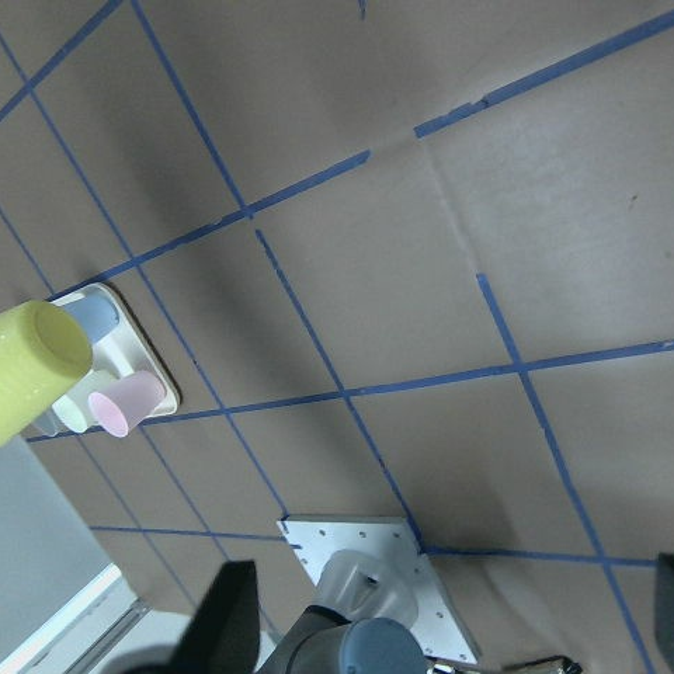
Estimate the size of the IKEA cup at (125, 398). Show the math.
Physical size: about 9.7 cm
Endpoints: (100, 422), (152, 373)
Size in the image = sqrt((152 - 100)^2 + (422 - 373)^2) = 71 px
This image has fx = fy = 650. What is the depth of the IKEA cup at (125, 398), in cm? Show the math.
Depth = focal length * physical size / size in the image = 650 * 9.7 / 71 = 88.8 cm
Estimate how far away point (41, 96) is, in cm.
78.4
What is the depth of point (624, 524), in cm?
66.5
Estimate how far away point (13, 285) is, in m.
1.059
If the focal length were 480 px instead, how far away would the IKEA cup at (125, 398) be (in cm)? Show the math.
Depth = focal length * physical size / size in the image = 480 * 9.7 / 71 = 65.6 cm
